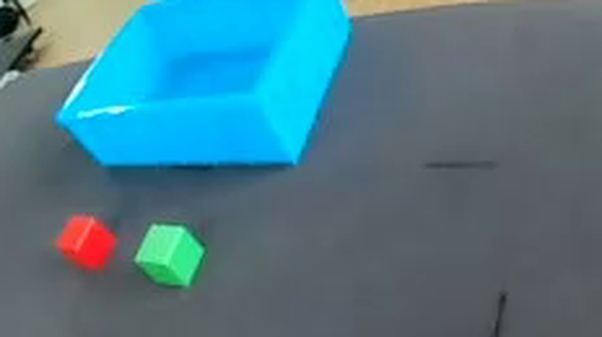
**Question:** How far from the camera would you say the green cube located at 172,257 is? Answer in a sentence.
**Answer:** Relative to the camera, the green cube located at 172,257 sits at a depth of 35 cm.

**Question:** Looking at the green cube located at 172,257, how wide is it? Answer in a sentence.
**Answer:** The breadth of the green cube located at 172,257 is about 4 cm.

